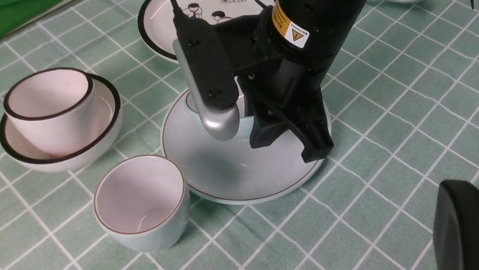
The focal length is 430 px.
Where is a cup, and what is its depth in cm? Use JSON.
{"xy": [140, 200], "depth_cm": 40.0}
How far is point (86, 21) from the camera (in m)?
0.595
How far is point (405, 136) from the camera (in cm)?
48.8
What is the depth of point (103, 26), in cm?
58.9
